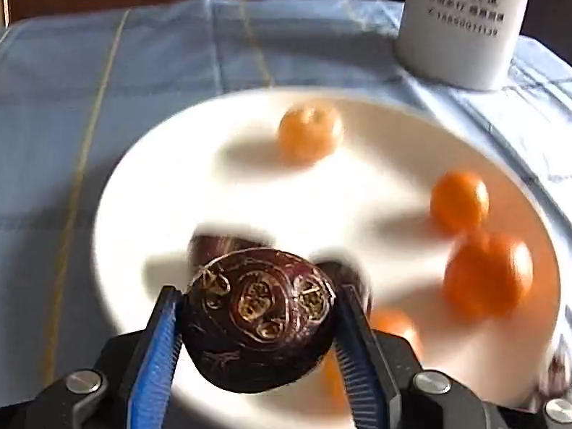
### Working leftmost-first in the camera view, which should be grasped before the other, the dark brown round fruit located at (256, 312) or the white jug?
The dark brown round fruit

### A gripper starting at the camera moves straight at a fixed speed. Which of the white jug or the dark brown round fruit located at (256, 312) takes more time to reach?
The white jug

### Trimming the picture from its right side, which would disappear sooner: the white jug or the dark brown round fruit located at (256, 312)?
The white jug

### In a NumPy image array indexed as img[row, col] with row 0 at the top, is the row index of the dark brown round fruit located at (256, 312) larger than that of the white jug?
Yes

